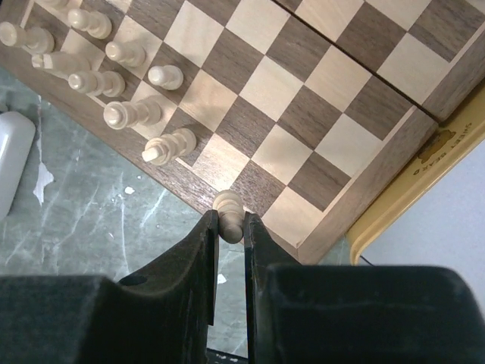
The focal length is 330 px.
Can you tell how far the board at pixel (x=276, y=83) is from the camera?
210 millimetres
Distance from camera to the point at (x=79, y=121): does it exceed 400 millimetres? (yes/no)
No
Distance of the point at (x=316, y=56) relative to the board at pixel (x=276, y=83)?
29 millimetres
